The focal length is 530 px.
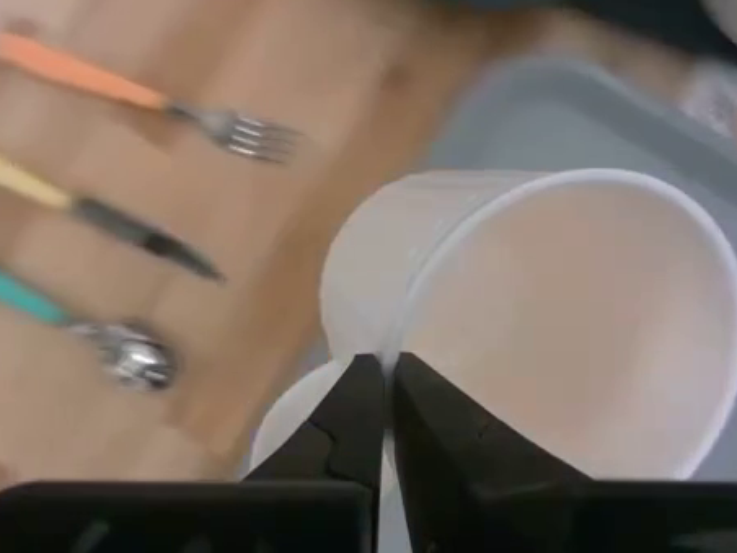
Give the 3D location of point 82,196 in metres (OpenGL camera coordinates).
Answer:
(-0.183, 0.051, -0.326)

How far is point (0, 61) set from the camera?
1.067 ft

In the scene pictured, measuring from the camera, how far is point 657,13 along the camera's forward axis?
347 millimetres

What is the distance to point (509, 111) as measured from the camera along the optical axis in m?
0.34

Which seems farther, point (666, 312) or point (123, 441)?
point (123, 441)

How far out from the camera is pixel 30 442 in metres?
0.32

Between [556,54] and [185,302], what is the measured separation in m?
0.27

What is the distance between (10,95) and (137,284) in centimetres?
14.8

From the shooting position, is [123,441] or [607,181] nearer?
[607,181]

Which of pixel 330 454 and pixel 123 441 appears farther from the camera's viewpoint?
pixel 123 441

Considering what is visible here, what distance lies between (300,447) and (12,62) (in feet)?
1.23

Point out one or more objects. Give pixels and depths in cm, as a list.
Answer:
- cup [573, 327]: 16.0 cm

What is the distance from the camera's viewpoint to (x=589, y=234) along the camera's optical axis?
14.6 centimetres

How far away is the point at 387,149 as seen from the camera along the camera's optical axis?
34.0cm

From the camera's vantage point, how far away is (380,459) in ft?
0.22

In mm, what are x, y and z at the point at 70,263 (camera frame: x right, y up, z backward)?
(-189, 8, -324)

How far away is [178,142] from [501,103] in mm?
203

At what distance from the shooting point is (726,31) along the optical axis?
323 millimetres
